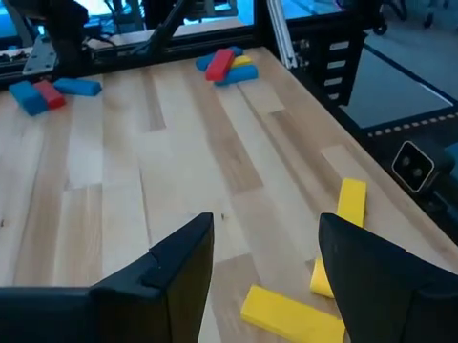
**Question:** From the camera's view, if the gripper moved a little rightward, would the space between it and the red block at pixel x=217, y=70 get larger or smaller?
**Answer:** larger

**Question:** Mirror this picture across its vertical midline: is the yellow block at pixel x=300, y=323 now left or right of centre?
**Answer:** left

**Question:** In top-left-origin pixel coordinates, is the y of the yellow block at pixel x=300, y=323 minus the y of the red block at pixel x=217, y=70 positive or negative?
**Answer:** positive

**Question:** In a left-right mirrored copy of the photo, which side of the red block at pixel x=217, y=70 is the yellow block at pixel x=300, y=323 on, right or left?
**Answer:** left

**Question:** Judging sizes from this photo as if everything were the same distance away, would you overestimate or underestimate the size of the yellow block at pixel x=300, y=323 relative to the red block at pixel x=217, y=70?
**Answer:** overestimate

